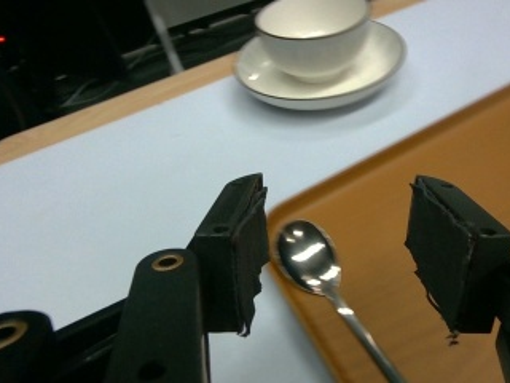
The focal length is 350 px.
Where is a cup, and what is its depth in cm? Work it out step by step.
Location: (327, 35)
Edge pixels: (262, 41), (364, 41)
Span in the image = 364 − 262 = 102 px
Real span ≈ 9.7 cm
Depth = focal length × real span ÷ span in the image = 350 × 9.7 ÷ 102 = 33.3 cm
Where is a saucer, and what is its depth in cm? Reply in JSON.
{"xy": [316, 99], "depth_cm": 31.3}
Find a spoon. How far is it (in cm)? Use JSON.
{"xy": [306, 254], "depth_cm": 23.5}
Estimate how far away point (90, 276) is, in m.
0.251
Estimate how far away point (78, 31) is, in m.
1.472
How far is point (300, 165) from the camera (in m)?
0.302
